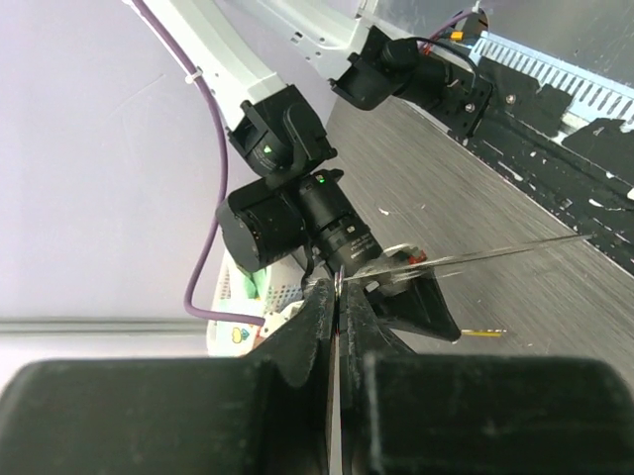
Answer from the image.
Compare the spot at column 153, row 309 with the spot at column 504, row 151: which one is closer to the camera?

spot at column 504, row 151

Now find how far the spot at column 504, row 151 is from the spot at column 499, row 274. [millimeters]

139

Report the depth value at the spot at column 502, row 25. [millimeters]

492

